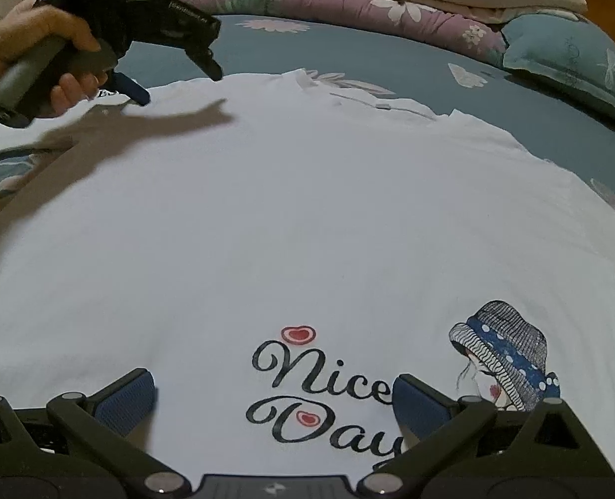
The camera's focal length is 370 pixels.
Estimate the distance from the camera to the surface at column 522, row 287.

Close to 18.5 centimeters.

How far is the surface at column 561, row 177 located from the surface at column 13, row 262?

Around 43.6 centimeters, point to point.

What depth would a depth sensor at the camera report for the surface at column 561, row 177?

28.9 centimeters, roughly.

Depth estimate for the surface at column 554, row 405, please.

It's roughly 6.9 centimeters from the lens.

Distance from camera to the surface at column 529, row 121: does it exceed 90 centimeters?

nope

